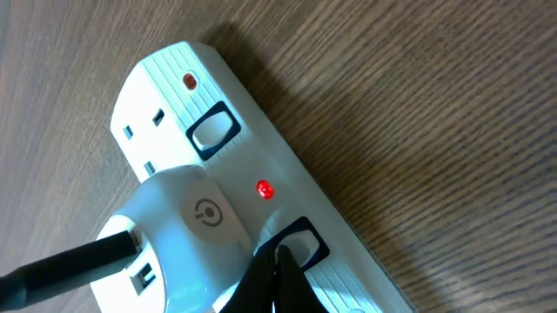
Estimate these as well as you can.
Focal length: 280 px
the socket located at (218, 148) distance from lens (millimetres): 108
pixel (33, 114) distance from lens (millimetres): 251
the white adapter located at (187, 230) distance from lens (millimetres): 76
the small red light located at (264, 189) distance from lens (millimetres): 100
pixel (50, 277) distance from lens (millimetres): 65
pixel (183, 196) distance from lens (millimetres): 82
